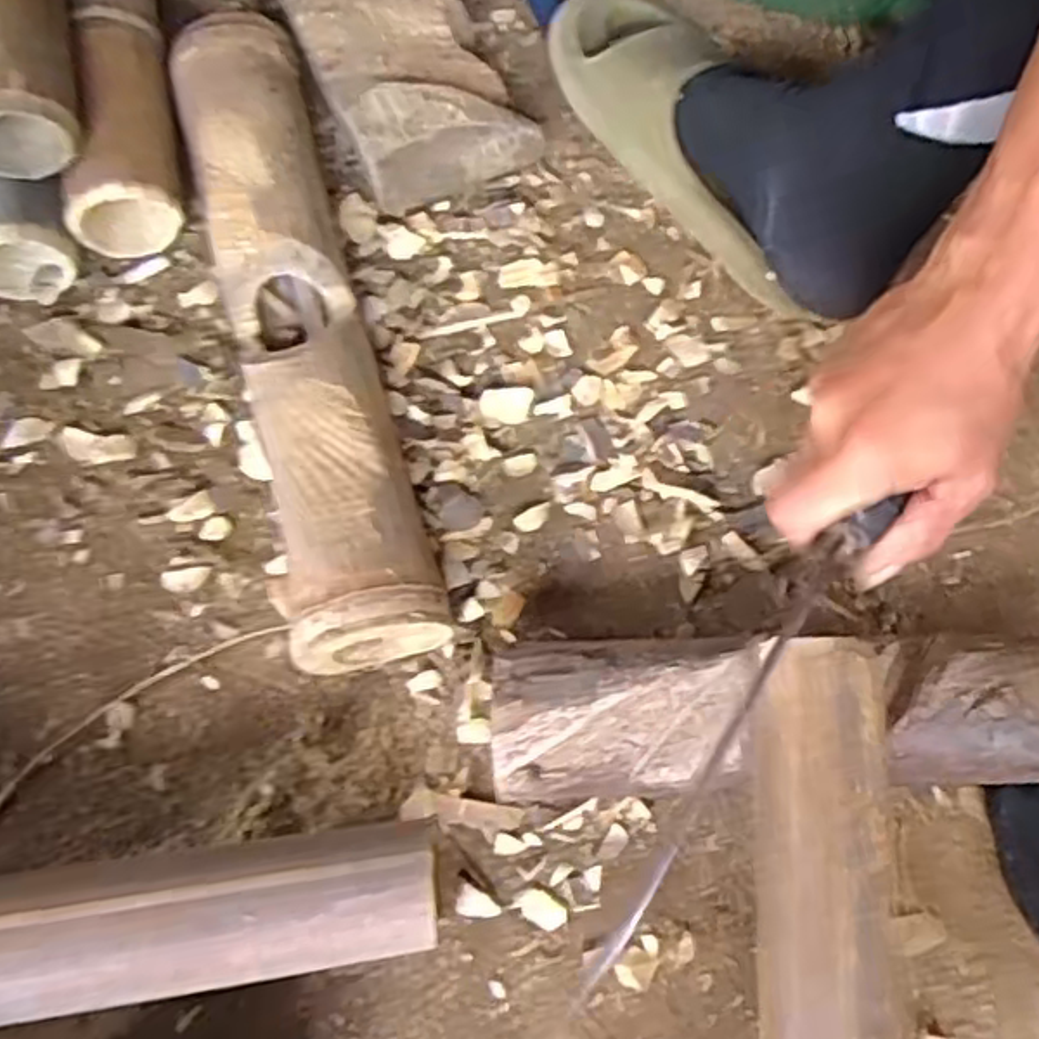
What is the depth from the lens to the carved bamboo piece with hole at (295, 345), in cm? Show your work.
Opposite edges: (239, 12), (376, 669)
Real size across the view ≈ 37.0 cm
Apparent size = √((376 - 239)² + (669 - 12)²) = 671 px
Focal length ≈ 1020 px
Distance from the camera = focal length × real size / apparent size = 1020 × 37.0 / 671 = 56.2 cm
